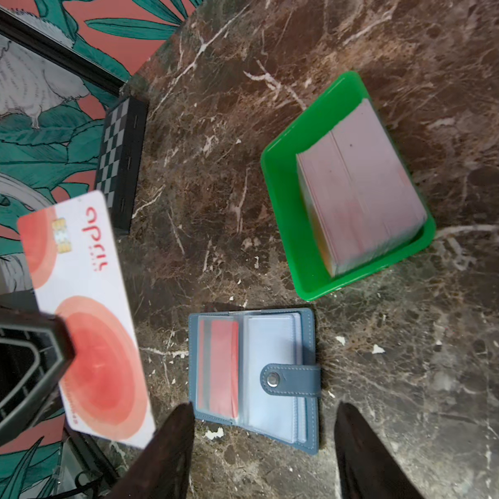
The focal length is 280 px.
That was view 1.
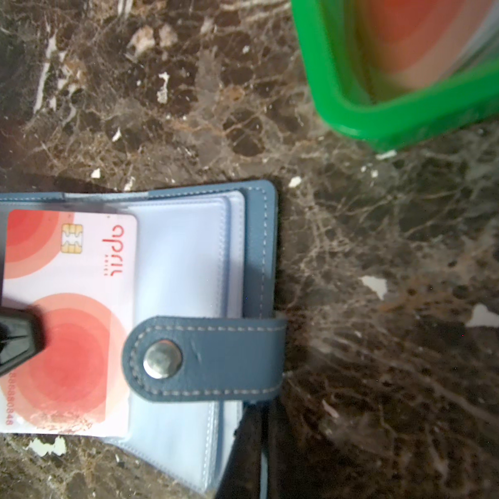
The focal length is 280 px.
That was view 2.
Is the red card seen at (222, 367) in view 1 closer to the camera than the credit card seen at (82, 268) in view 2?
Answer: No.
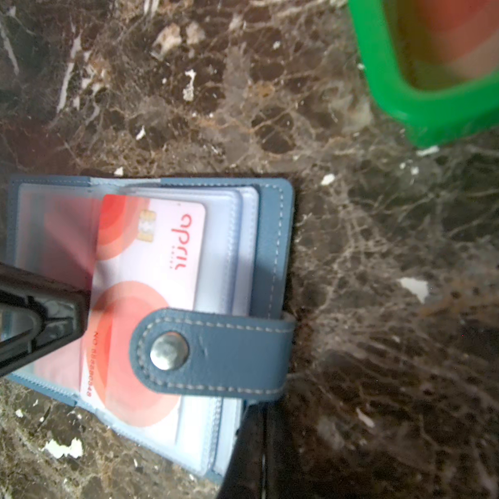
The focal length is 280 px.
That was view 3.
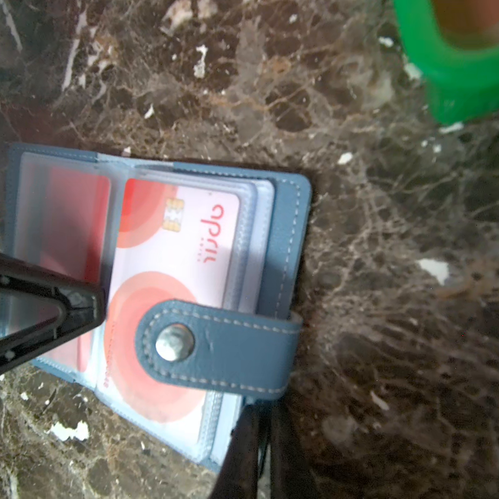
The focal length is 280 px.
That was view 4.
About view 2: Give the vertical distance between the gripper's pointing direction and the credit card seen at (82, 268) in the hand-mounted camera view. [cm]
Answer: 3 centimeters up.
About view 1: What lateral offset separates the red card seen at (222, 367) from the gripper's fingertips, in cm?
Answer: 4 centimeters to the left.
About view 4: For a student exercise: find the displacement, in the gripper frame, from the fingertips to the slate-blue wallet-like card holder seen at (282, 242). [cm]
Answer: 1 centimeter to the right / 5 centimeters up / 2 centimeters forward.
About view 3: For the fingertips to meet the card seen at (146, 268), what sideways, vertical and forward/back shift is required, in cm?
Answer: 5 centimeters to the left / 3 centimeters up / 3 centimeters forward.
